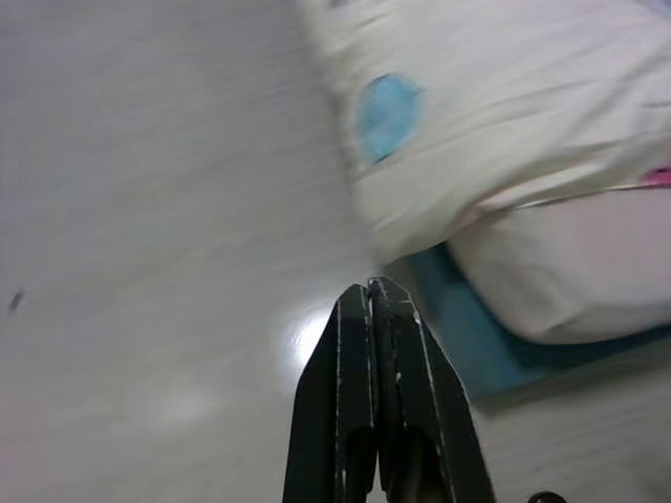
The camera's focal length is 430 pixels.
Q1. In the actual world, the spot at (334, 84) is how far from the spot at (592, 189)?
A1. 30.0 centimeters or so.

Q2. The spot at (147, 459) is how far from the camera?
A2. Roughly 79.9 centimeters from the viewpoint.

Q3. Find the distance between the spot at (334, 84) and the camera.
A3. 50.3 centimeters.

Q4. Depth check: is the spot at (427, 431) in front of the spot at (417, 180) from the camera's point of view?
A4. Yes

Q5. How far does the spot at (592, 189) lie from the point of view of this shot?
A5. That's 41.5 centimeters.

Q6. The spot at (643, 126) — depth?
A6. Roughly 38.8 centimeters from the viewpoint.

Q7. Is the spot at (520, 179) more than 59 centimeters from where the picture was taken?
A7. No

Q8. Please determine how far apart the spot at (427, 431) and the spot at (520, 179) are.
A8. Roughly 39.3 centimeters.

